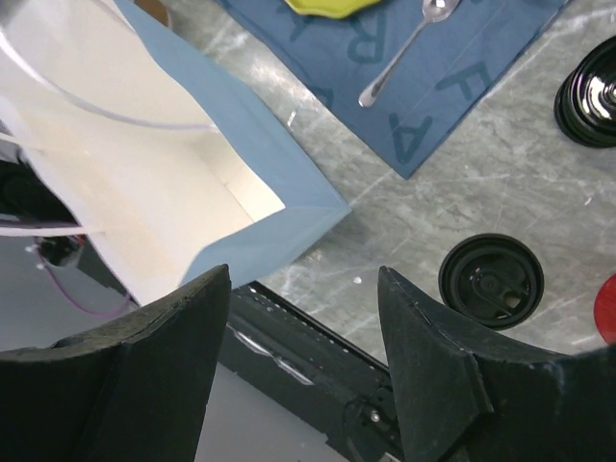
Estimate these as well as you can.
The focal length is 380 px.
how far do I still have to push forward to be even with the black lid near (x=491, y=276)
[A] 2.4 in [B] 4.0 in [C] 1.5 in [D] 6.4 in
[B] 4.0 in

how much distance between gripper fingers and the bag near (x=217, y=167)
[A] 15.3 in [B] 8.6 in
[A] 15.3 in

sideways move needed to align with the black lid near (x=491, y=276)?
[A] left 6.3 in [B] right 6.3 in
[B] right 6.3 in

